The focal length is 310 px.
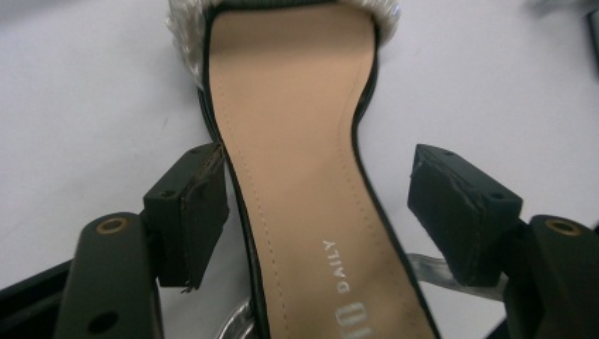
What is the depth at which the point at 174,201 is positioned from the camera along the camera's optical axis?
0.07 metres

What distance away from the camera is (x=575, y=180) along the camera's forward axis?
0.576 feet

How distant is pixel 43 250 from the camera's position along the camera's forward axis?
11.7 cm

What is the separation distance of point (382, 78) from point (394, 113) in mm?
21

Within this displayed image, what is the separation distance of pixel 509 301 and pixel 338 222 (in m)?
0.05

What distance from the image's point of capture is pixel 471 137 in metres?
0.17

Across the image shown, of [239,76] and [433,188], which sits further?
[239,76]

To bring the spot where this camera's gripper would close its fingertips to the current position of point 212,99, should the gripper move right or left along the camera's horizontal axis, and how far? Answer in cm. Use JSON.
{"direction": "left", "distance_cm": 4.0}

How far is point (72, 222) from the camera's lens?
0.12m

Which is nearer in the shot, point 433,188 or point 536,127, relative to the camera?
point 433,188

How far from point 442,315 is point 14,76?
0.22 m

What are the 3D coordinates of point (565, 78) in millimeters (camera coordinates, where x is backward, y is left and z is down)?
(-192, -168, -58)

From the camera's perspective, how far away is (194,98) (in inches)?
5.59

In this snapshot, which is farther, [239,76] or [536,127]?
[536,127]

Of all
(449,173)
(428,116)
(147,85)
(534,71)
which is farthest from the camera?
(534,71)

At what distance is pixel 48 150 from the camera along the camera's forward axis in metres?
0.12

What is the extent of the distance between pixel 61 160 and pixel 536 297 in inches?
6.38

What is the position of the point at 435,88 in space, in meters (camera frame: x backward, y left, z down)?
(-0.170, -0.076, -0.045)

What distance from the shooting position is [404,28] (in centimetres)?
17.5

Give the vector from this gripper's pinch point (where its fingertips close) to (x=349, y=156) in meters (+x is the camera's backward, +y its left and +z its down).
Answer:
(-0.011, -0.015, -0.001)

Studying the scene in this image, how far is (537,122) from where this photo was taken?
0.589 feet

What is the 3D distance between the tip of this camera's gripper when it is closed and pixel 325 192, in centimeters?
1.4

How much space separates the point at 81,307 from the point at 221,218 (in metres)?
0.05

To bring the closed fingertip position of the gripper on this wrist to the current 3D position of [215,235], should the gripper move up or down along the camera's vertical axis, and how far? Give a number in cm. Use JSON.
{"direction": "down", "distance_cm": 2.4}

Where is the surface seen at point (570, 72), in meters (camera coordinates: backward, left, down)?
(-0.194, -0.172, -0.062)

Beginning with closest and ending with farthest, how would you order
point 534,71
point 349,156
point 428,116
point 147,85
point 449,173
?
point 449,173 < point 349,156 < point 147,85 < point 428,116 < point 534,71

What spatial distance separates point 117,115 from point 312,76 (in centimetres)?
8.7
